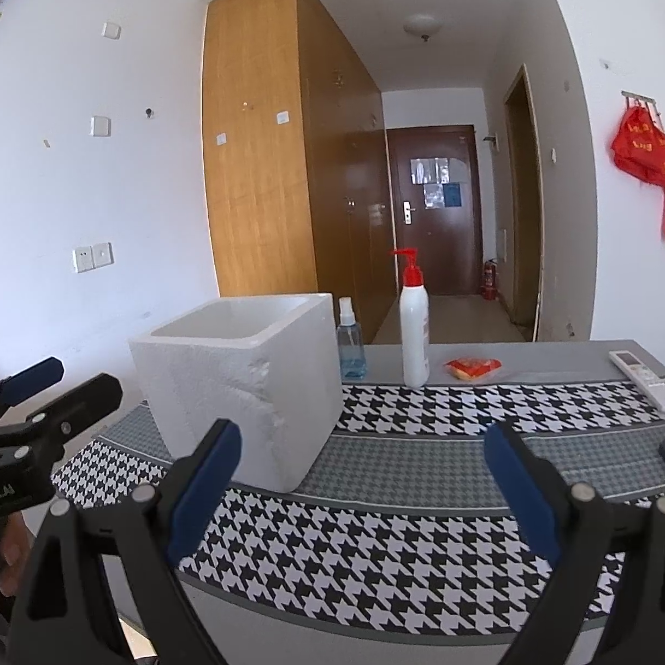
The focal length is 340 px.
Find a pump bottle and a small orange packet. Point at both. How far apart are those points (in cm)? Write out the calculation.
Pump bottle: at (413, 336), depth: about 44.0 cm
Small orange packet: at (472, 368), depth: about 45.7 cm
Difference across the image: about 10.0 cm
Depth difference = 45.7 - 44.0 = 1.7 cm
Total distance = sqrt(difference across the image^2 + depth difference^2) = sqrt(10.0^2 + 1.7^2) = 10.1 cm
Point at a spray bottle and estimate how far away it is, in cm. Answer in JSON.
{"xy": [351, 341], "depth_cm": 49.6}
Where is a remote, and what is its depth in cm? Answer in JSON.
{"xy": [645, 377], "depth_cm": 35.1}
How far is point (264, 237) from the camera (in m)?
1.485
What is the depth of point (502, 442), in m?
0.092
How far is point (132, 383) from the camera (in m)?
1.078
